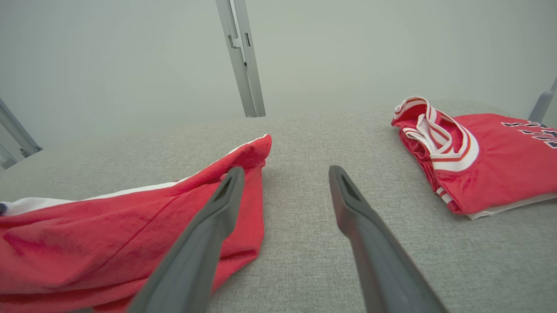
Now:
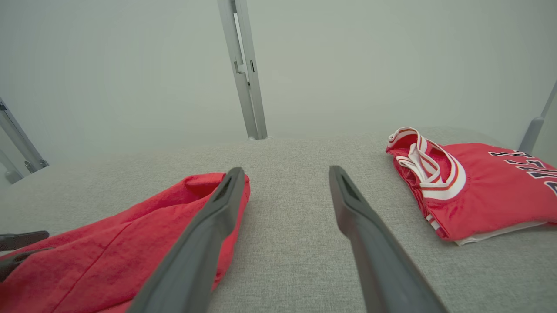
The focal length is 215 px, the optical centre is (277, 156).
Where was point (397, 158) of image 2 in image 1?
[405, 130]
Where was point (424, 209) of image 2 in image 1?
[433, 182]
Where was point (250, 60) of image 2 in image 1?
[245, 33]
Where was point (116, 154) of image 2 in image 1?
[108, 136]
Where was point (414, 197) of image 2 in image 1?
[423, 170]
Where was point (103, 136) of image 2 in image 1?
[97, 120]
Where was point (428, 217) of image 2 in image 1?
[438, 190]
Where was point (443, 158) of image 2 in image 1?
[453, 129]
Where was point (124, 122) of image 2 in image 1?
[117, 105]
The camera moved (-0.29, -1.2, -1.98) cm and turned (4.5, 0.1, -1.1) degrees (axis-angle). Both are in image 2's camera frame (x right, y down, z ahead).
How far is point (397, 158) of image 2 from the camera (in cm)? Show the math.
Same point in image 1: (405, 130)
Lens distortion: small
With the camera's turn undone = (405, 130) rotated by (-4.5, -0.1, 1.1) degrees = (404, 149)
Disparity in y = 149 − 158 = -9 px, too small to triangulate
Depth ≈ 29.7 cm
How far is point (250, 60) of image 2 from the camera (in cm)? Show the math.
Same point in image 1: (245, 33)
Lens distortion: small
With the camera's turn undone = (245, 33) rotated by (-4.5, -0.1, 1.1) degrees = (248, 54)
Disparity in y = 54 − 60 = -6 px, too small to triangulate
Depth ≈ 66.7 cm
